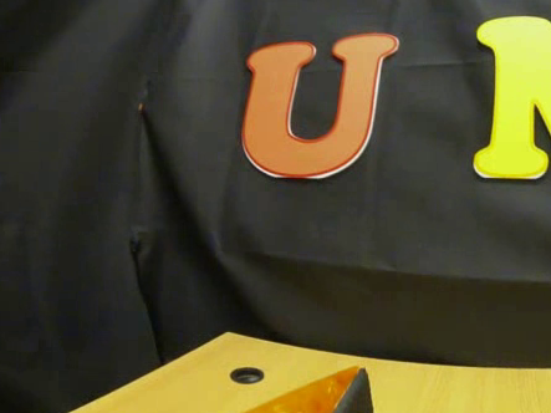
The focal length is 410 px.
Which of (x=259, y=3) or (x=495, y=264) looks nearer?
(x=495, y=264)

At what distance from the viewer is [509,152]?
0.487 m

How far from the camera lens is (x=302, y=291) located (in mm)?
678

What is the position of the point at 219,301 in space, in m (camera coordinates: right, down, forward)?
(-0.126, 0.207, 0.786)

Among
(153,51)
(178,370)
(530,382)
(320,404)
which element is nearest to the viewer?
(320,404)

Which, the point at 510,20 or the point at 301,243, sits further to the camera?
the point at 301,243

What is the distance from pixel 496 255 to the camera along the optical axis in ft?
1.624

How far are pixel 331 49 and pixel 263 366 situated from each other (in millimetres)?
598

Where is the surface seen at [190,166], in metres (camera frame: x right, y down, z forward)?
(-0.169, -0.083, 0.758)

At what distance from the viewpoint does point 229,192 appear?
75.6cm

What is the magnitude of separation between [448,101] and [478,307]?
14.25 inches

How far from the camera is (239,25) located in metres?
0.770

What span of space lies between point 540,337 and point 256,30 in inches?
32.63

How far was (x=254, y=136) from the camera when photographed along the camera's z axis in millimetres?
737

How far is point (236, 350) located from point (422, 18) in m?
0.694

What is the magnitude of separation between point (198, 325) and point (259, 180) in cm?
35.8

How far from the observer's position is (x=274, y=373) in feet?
1.797

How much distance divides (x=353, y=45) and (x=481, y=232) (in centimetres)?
41.8

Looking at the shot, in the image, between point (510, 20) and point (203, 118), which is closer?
point (510, 20)

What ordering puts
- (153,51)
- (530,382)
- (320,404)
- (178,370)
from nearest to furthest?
(320,404) < (530,382) < (178,370) < (153,51)

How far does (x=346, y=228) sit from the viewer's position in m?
0.630

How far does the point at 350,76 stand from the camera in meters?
0.635

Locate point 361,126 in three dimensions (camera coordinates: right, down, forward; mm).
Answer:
(133, -146, 621)
